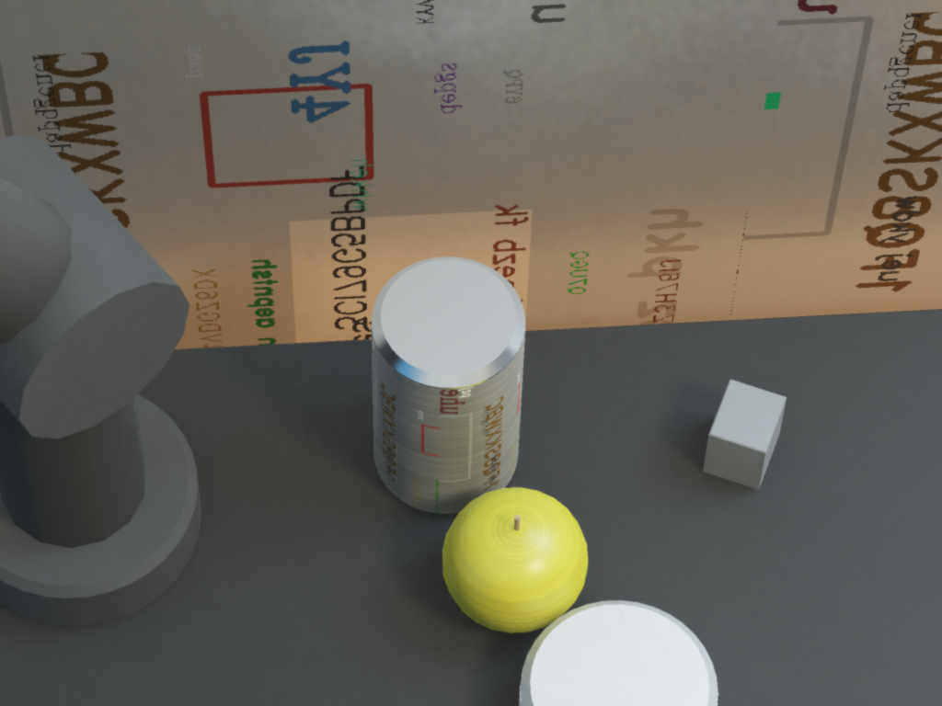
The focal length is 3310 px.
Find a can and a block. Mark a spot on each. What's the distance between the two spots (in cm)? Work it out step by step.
Can: pixel (446, 382), depth ≈ 140.1 cm
Block: pixel (744, 434), depth ≈ 148.7 cm
Difference in the image plane ≈ 13.5 cm
Depth difference = 148.7 - 140.1 = 8.6 cm
Total distance = √(difference in the image plane² + depth difference²) = √(13.5² + 8.6²) = 16.0 cm
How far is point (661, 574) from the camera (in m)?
1.49
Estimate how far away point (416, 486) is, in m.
1.48
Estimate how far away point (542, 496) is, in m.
1.45
